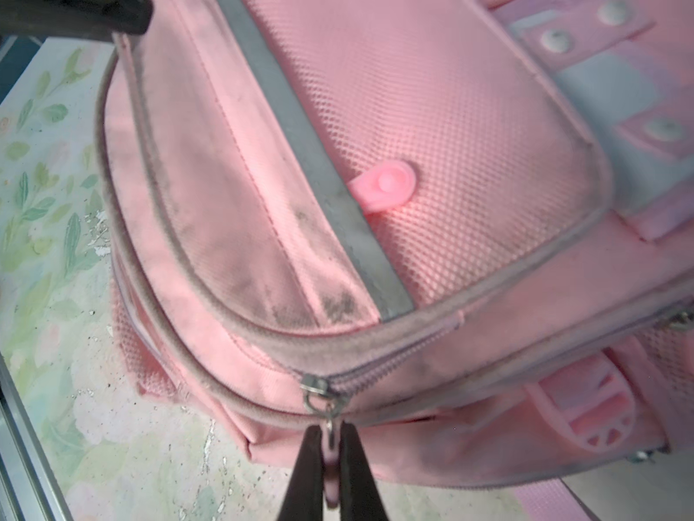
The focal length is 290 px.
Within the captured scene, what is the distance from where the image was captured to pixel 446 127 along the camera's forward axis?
0.096m

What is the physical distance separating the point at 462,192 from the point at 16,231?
0.500 m

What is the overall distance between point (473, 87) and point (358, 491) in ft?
0.375

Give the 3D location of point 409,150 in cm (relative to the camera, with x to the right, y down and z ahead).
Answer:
(1.9, -3.2, 9.4)

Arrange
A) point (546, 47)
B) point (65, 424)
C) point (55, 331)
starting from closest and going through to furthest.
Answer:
point (546, 47), point (65, 424), point (55, 331)

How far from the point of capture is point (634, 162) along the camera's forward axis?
3.89 inches

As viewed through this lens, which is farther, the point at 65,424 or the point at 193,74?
the point at 65,424

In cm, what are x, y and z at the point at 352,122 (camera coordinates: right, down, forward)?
(0.2, -4.2, 9.9)

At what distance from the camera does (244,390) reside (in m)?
0.102

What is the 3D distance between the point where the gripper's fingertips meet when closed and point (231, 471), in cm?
17.2

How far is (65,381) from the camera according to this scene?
0.869 feet

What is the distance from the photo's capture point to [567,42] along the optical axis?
120mm

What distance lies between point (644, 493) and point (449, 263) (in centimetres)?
18.3

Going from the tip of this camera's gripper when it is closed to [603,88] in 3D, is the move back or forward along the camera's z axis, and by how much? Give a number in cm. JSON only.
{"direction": "forward", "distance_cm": 1.9}

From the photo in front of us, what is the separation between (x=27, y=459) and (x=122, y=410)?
0.400ft

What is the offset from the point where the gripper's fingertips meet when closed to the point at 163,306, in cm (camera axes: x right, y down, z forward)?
(-6.3, -3.8, 1.6)

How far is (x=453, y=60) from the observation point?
0.105 metres

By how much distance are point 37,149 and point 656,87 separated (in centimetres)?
56.7

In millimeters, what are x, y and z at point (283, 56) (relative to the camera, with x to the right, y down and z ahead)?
(-23, -69, 108)

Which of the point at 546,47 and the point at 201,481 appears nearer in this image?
the point at 546,47

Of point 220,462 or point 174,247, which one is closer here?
point 174,247

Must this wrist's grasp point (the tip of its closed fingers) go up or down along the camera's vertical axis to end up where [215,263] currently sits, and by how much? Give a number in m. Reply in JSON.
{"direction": "up", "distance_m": 0.053}

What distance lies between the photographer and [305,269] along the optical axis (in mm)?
90

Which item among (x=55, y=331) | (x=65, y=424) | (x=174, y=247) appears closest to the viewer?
(x=174, y=247)

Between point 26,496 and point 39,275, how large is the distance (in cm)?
20.6

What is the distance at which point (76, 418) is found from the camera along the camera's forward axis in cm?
25.2

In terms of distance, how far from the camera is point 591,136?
0.320 ft
